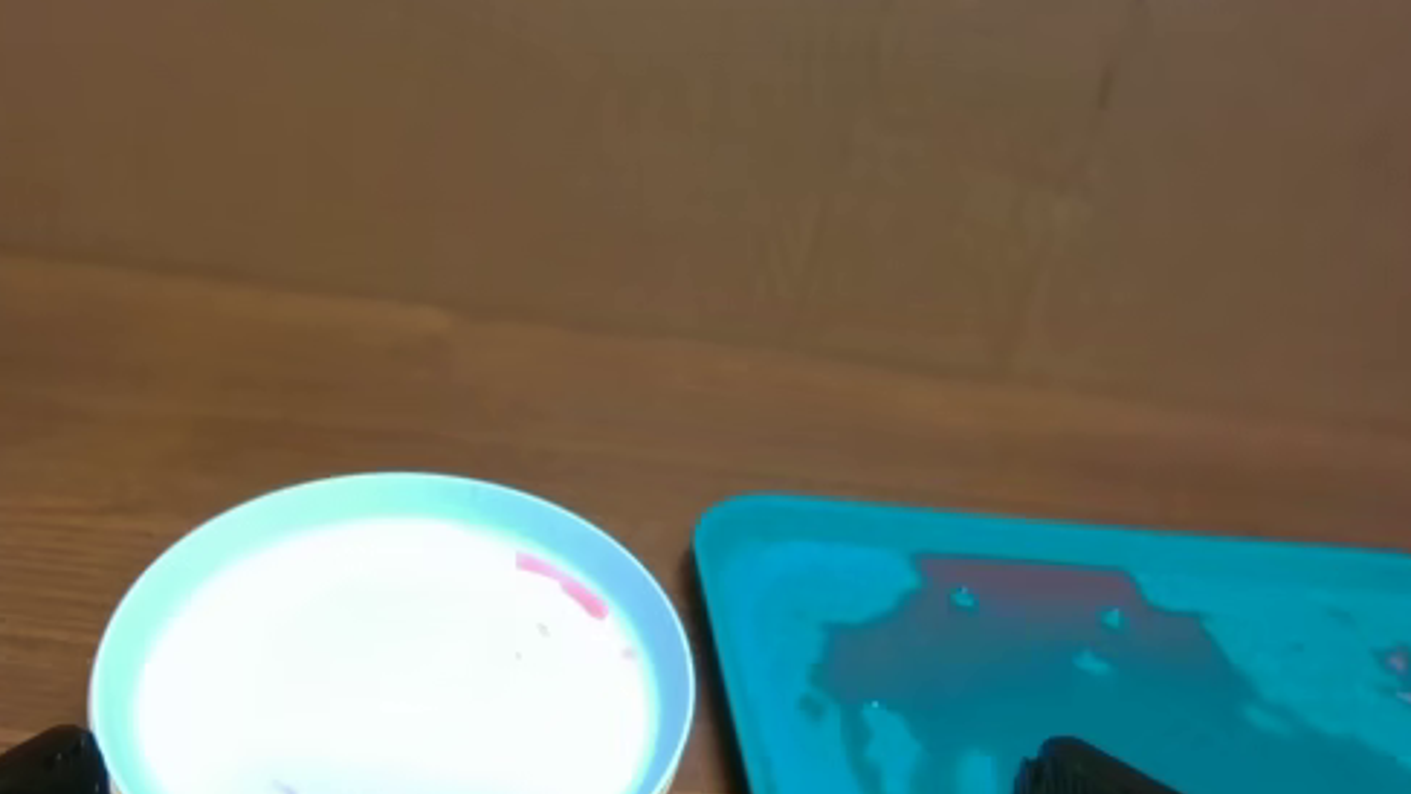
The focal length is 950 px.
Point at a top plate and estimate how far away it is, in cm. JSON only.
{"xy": [395, 667], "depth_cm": 31.7}
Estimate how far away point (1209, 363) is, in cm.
63.8
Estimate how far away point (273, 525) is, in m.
0.345
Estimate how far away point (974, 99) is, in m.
0.555
